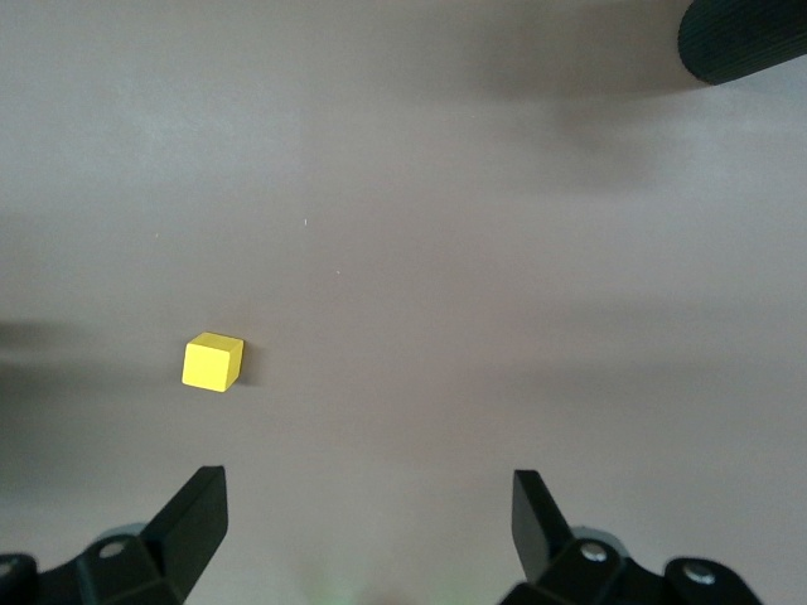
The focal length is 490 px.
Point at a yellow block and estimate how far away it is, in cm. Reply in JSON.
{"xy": [214, 356], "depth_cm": 54.0}
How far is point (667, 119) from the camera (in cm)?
52.8
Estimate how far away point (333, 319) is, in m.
0.581
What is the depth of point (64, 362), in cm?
59.4
